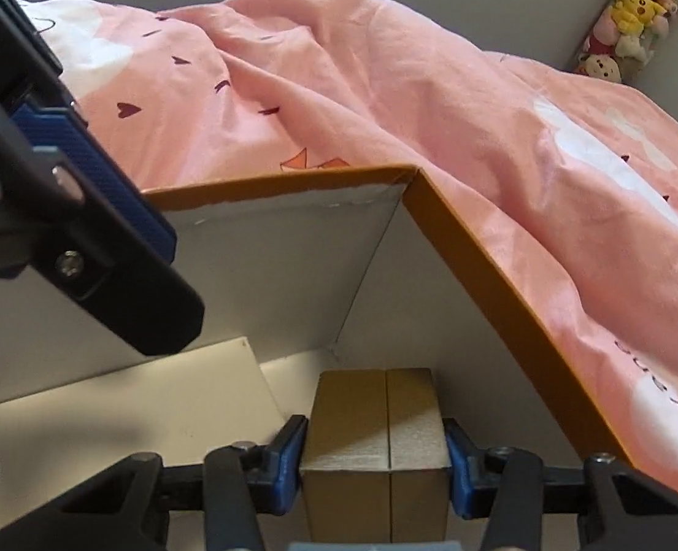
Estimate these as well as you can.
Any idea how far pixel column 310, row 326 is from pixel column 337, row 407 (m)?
0.083 meters
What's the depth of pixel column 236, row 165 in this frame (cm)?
24.4 centimeters
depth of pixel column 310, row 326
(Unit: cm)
21.4 centimeters
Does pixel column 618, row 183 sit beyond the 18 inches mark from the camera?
no
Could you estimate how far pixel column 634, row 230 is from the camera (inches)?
10.4 inches
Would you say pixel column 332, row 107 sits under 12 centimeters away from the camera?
no
